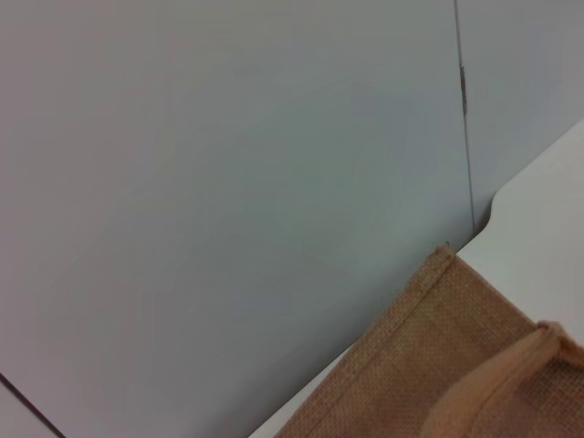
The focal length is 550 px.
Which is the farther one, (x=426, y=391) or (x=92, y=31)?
(x=426, y=391)

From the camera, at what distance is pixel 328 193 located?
1.401 ft

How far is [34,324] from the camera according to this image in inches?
12.84

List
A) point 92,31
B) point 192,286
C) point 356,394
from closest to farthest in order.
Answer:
point 92,31
point 192,286
point 356,394

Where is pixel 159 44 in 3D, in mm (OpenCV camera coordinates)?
(-68, -95, 301)

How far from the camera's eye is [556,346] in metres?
0.427

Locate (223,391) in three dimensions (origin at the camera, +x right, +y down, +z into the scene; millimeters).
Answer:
(-51, 137, 450)

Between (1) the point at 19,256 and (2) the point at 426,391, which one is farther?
(2) the point at 426,391

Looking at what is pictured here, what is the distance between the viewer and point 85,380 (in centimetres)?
36.3

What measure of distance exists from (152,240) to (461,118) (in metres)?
0.292

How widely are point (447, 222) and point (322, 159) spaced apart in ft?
0.639

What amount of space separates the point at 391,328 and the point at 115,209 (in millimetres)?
277

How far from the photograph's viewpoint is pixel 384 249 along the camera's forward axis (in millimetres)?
500

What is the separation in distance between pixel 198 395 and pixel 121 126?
0.748 ft

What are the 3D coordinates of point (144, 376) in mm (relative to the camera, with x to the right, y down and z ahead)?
(-99, 109, 392)

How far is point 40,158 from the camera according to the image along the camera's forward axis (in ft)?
0.951

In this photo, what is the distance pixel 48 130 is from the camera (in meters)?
0.287

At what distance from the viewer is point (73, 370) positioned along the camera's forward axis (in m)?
0.354

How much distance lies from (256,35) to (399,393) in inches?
11.96

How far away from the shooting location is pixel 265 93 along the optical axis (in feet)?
1.164

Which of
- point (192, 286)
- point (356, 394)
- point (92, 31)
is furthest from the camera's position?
point (356, 394)

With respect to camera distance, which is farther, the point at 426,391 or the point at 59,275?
the point at 426,391

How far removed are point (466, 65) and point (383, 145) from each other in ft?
0.333
